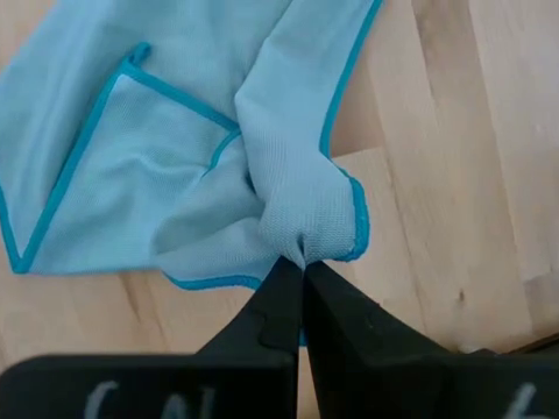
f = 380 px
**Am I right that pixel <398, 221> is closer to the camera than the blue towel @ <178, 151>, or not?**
No

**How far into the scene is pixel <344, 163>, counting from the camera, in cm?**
The camera is separated from pixel <344, 163> by 27.6 cm.

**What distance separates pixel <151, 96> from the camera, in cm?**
From the viewpoint of this photo, pixel <151, 96> is 23.4 cm away.

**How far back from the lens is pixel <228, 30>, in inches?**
Measured from the camera, pixel <228, 30> is 9.6 in away.

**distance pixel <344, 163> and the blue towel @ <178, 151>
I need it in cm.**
The straight-line distance between pixel <344, 163> and the blue towel @ <178, 151> is 11.7 cm.

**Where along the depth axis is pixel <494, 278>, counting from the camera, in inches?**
Pixel <494, 278> appears at a camera distance of 12.2 in.

